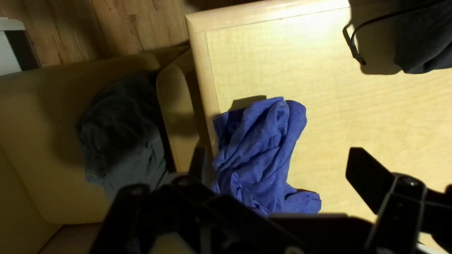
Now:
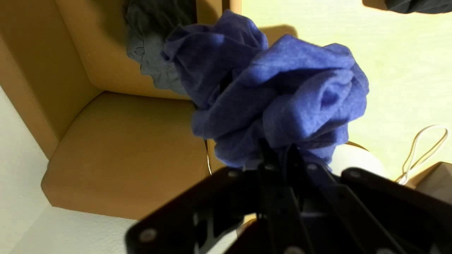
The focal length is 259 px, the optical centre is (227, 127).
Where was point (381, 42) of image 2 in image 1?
[396, 110]
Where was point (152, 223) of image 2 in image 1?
on the gripper
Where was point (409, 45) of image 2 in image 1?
[429, 107]
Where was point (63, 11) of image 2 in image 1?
[5, 145]
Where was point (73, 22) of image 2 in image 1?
[17, 154]
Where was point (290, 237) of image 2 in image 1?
on the gripper
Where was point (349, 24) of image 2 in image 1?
[353, 97]
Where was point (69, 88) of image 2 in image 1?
[12, 236]
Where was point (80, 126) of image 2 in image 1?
out of view
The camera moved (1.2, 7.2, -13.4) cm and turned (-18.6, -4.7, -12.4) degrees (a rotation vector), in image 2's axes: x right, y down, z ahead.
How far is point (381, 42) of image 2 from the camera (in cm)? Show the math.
Same point in image 1: (396, 110)
Lens distortion: small
Corrected for the turn = (396, 110) rotated by (18.6, 4.7, 12.4) degrees = (448, 63)
Parallax in x = 448 - 381 = 67 px
Pixels from centre = 448 - 227 = 221 px
Depth = (focal length * move right - pixels from centre * move ahead) / parallax = (259 * 1.2 - 221 * (-13.4)) / 67 = (310.8 - (-2961.4)) / 67 = 3272.2 / 67 = 48.8 cm
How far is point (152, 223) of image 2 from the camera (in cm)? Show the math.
Same point in image 1: it moves with the camera, so can't triangulate
Depth by eye ≈ 8.9 cm
